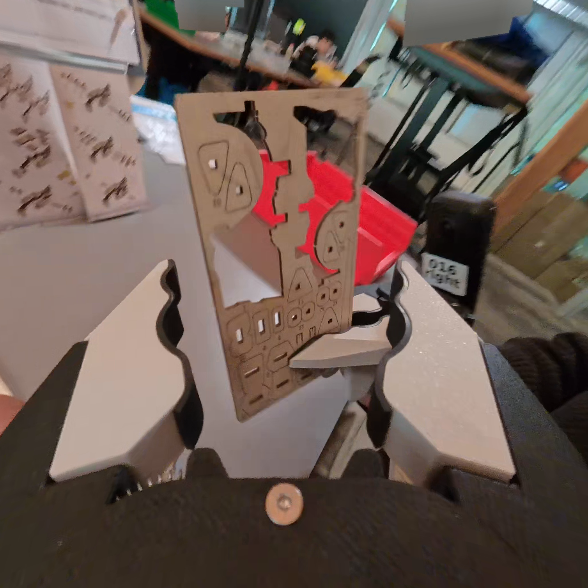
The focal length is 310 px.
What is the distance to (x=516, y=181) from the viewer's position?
7.989 ft

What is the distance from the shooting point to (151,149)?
1.995 ft

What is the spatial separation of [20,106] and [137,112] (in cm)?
47.2

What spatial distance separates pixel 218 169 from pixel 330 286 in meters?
0.093

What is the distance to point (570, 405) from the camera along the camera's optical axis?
303 millimetres

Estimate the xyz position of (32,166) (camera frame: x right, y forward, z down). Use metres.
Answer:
(-0.276, 0.325, -0.136)

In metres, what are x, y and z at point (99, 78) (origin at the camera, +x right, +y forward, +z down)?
(-0.224, 0.354, -0.250)

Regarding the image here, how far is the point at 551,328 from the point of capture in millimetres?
3057

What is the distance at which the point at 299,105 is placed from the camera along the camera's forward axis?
13.8 centimetres

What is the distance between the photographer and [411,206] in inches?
83.38

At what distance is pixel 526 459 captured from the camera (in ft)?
0.202

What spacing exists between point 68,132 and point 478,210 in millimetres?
418

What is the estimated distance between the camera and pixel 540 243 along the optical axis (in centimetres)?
378.2

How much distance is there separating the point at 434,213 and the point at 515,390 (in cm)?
19.4

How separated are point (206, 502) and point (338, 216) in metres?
0.149

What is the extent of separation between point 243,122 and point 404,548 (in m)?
1.938

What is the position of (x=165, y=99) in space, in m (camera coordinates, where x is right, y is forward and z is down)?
(-1.047, 2.509, -1.596)

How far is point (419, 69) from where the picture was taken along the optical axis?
1.802 m
